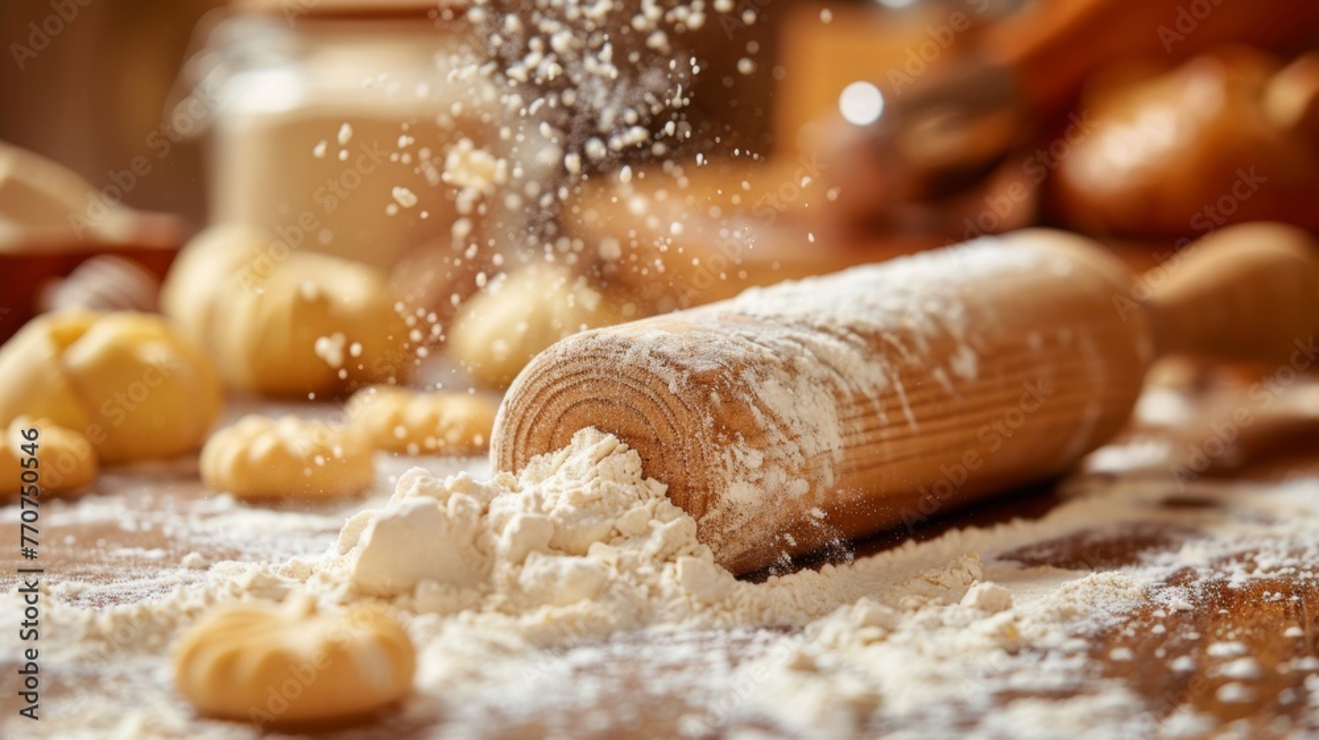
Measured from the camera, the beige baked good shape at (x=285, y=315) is 49.6 cm away.
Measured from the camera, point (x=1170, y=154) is 56.5 cm away.
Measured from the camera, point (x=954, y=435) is 38.0 cm away.
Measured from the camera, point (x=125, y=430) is 43.1 cm away.
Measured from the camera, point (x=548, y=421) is 35.2 cm away.
